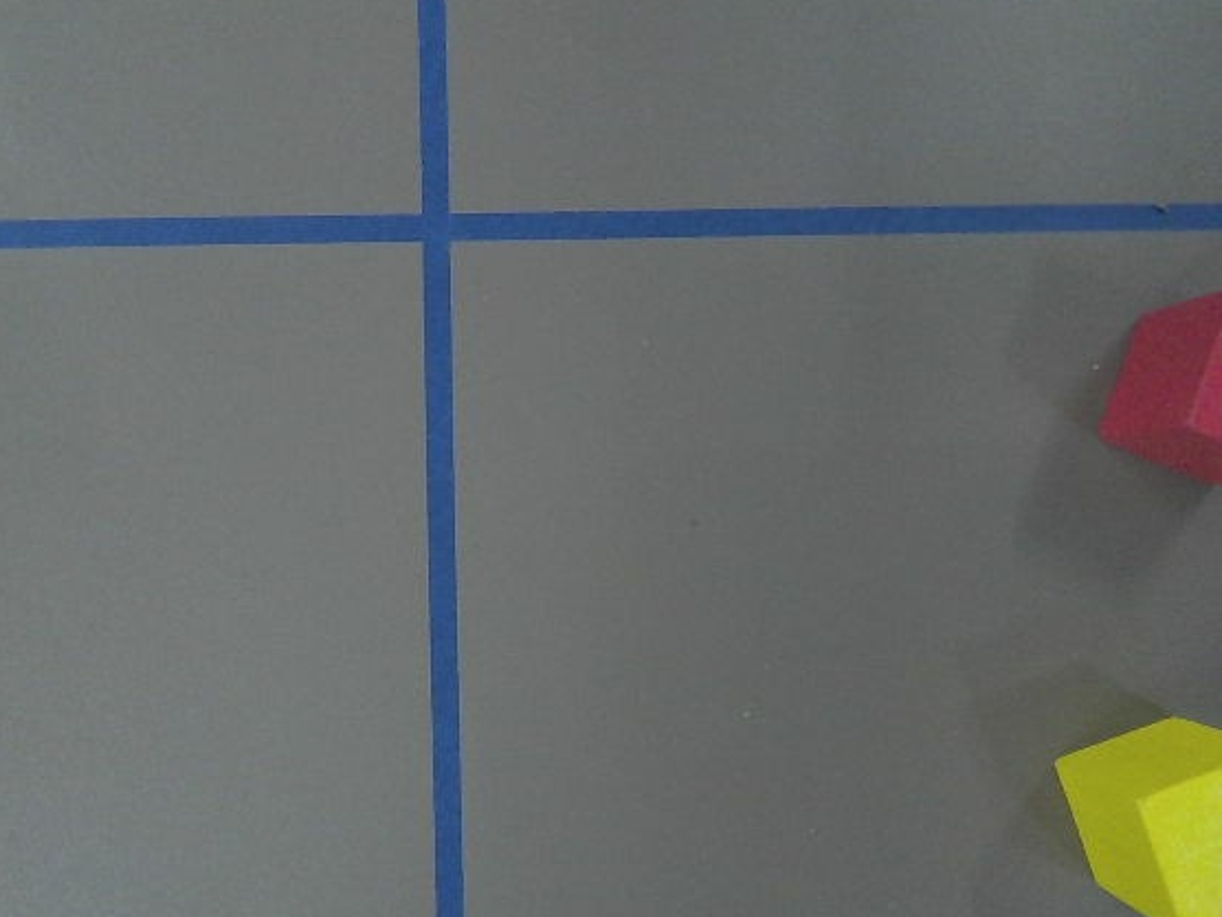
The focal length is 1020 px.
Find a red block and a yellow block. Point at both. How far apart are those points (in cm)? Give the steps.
Red block: at (1165, 405), depth ≈ 33.9 cm
Yellow block: at (1146, 786), depth ≈ 33.0 cm
Difference in the image plane ≈ 12.5 cm
Depth difference = 33.9 − 33.0 = 0.9 cm
Straight-line distance = √(difference in the image plane² + depth difference²) = √(12.5² + 0.9²) = 12.5 cm
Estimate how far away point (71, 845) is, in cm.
36.7
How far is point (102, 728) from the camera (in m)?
0.367
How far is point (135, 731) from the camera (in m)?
0.367
